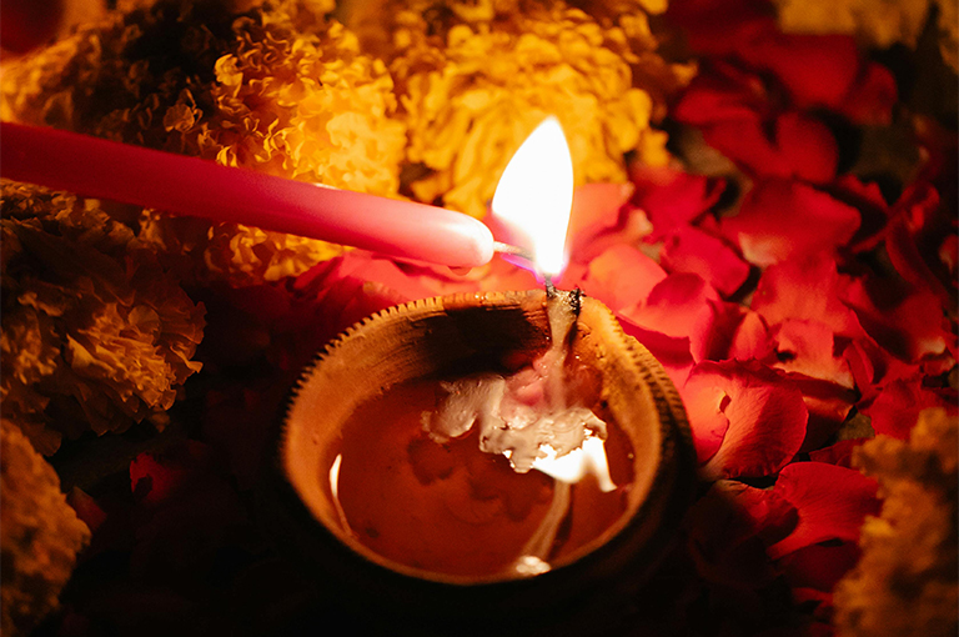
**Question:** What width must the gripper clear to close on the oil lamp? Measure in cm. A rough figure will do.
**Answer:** 6

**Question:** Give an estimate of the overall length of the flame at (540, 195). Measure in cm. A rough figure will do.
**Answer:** 3

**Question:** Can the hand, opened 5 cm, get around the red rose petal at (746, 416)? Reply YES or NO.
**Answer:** YES

